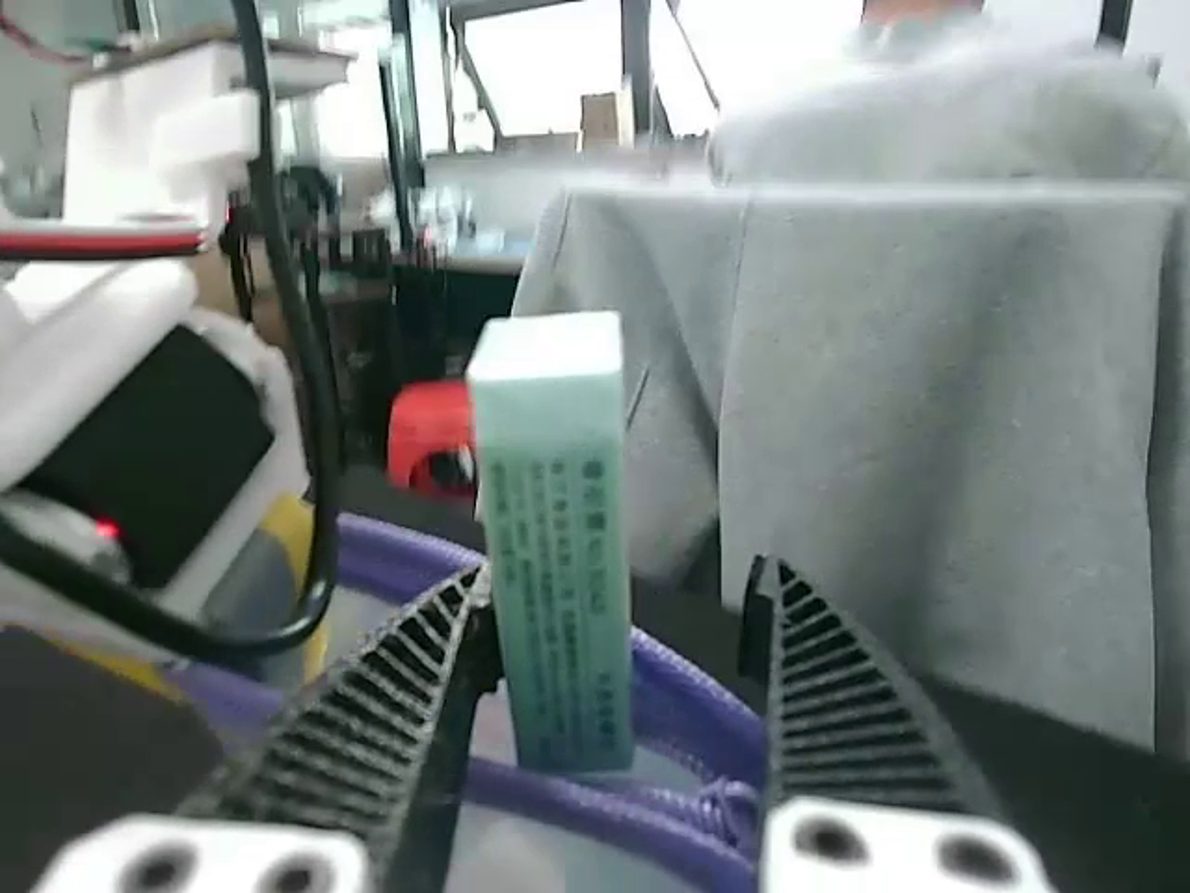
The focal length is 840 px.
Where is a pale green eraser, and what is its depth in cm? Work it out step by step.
Location: (577, 596)
Edges: (489, 546), (623, 540)
Span in pixels = √((623 − 489)² + (546 − 540)²) = 134 px
True span ≈ 1.8 cm
Distance = focal length × true span ÷ span in pixels = 840 × 1.8 ÷ 134 = 11.3 cm
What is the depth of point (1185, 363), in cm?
43.9
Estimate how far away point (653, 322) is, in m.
0.615
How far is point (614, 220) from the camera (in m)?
0.609
